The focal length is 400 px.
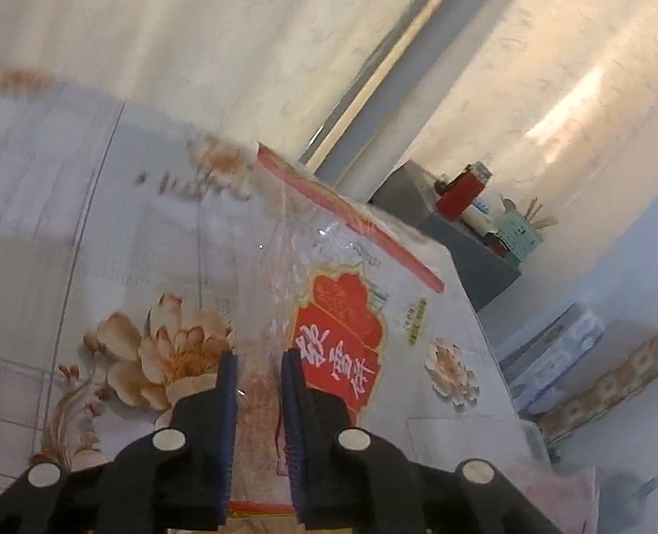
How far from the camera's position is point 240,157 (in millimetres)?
476

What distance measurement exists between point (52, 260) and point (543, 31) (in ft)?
4.452

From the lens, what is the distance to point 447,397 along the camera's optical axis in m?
0.415

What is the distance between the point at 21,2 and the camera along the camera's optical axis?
2.081ft

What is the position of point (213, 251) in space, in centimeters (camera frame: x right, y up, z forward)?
(-10.0, 1.3, 34.1)

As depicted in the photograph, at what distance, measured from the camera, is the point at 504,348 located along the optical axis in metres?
1.493

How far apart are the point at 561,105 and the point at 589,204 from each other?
37.9 centimetres

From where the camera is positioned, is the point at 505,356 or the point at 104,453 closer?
the point at 104,453

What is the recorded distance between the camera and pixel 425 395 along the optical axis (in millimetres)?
393

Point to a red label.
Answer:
(334, 343)

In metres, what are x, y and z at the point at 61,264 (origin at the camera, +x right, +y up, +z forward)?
(-0.179, 0.002, 0.230)

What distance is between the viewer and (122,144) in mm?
356

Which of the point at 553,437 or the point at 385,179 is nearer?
the point at 385,179

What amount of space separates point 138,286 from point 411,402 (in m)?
0.269

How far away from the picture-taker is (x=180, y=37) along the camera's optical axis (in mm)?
840

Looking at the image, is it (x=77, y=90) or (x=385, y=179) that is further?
(x=385, y=179)

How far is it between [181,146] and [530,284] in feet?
4.640

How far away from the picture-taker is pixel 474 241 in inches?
46.57
